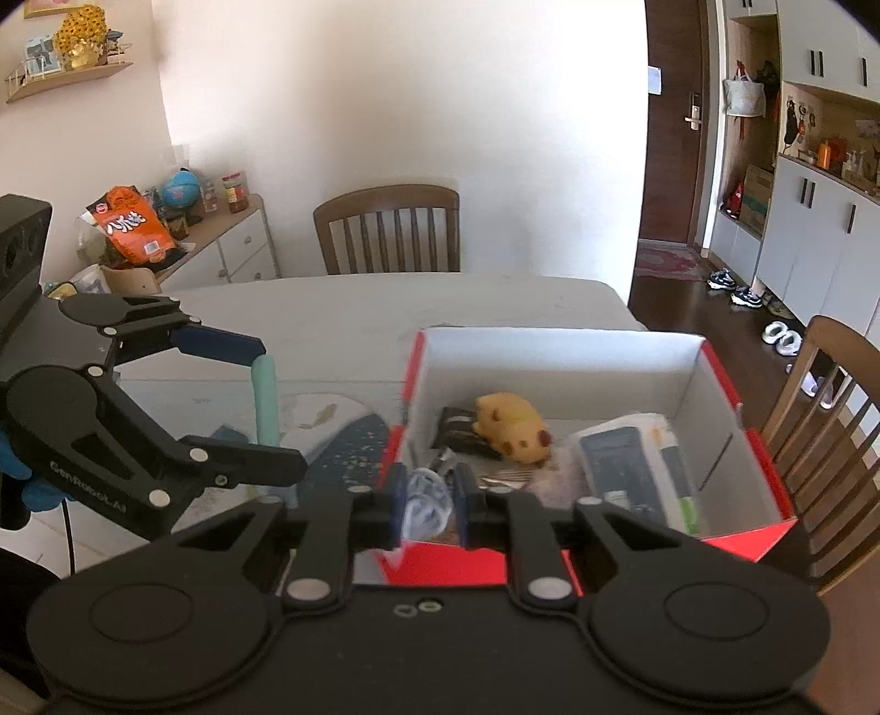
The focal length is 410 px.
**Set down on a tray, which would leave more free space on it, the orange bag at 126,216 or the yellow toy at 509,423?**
The yellow toy

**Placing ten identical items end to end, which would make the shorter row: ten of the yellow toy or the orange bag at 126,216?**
The yellow toy

